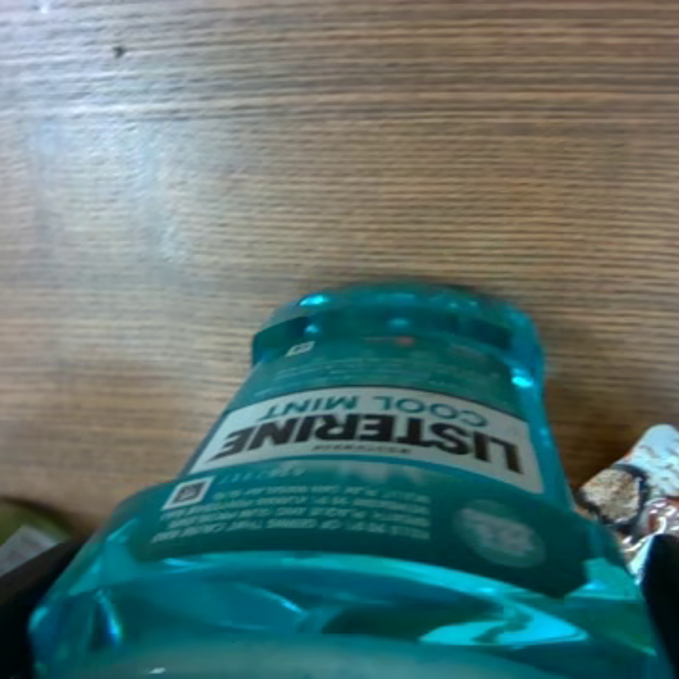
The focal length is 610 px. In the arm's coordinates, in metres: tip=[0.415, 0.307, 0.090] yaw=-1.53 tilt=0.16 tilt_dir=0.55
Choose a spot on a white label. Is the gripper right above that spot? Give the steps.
White label: pixel (397, 425)
Going straight down, the gripper lands at: (403, 357)
Error right in the image ~ 0.003 m
Error up in the image ~ 0.024 m, ignoring height (the point only appears below the landing spot because of the viewpoint)
Image right, in the arm's axes = (cos(yaw), sin(yaw)) = (cos(-1.53), sin(-1.53)) = (0.041, -0.999)
Image up, in the arm's axes = (-sin(yaw), cos(yaw)) = (0.999, 0.041)
Move = error right * image right + error up * image up = 0.003 * (0.041, -0.999) + 0.024 * (0.999, 0.041) = (0.024, -0.002) m
New position = tip + move = (0.415, 0.307) + (0.024, -0.002) = (0.439, 0.305) m
Distance to move = sqrt(0.024**2 + (-0.002)**2) = 0.024 m
Lined up (within 0.02 m)? 0.024 >= 0.02, so no
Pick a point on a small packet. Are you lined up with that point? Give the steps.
Small packet: pixel (666, 491)
Going straight down, the gripper lands at: (403, 357)
Error right in the image ~ 0.075 m
Error up in the image ~ -0.027 m
Image right, in the arm's axes = (cos(yaw), sin(yaw)) = (cos(-1.53), sin(-1.53)) = (0.041, -0.999)
Image up, in the arm's axes = (-sin(yaw), cos(yaw)) = (0.999, 0.041)
Move = error right * image right + error up * image up = 0.075 * (0.041, -0.999) + (-0.027) * (0.999, 0.041) = (-0.024, -0.076) m
New position = tip + move = (0.415, 0.307) + (-0.024, -0.076) = (0.391, 0.231) m
Distance to move = sqrt((-0.024)**2 + (-0.076)**2) = 0.080 m
Lined up (within 0.02 m)? 0.080 >= 0.02, so no
